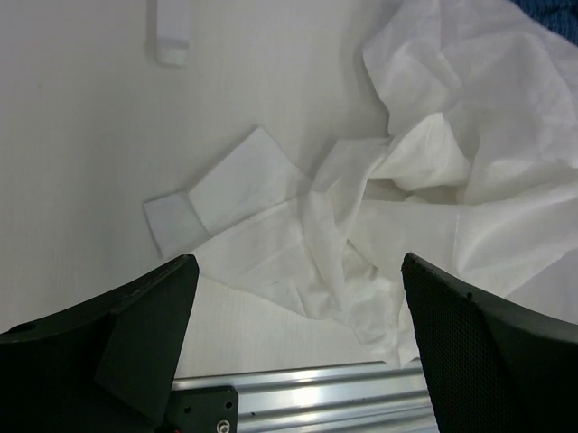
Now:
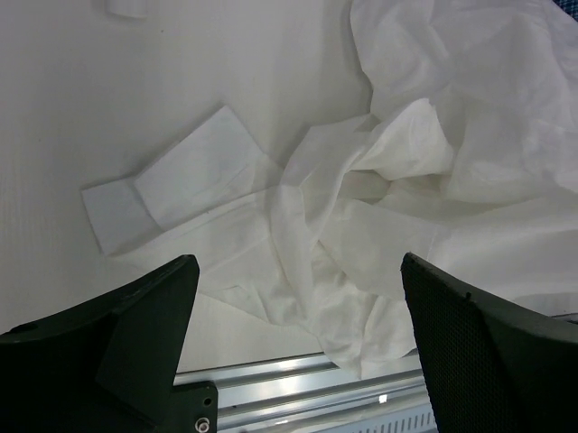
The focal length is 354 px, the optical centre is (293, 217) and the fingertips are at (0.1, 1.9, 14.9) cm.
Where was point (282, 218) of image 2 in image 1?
[313, 222]
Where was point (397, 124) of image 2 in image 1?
[414, 134]
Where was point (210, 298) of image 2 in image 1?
[252, 294]
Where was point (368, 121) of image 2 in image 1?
[386, 140]
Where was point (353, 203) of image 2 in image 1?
[377, 205]
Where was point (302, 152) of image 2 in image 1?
[329, 163]
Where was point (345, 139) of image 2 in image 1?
[367, 151]
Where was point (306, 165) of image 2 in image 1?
[333, 174]
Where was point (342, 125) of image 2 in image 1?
[363, 142]
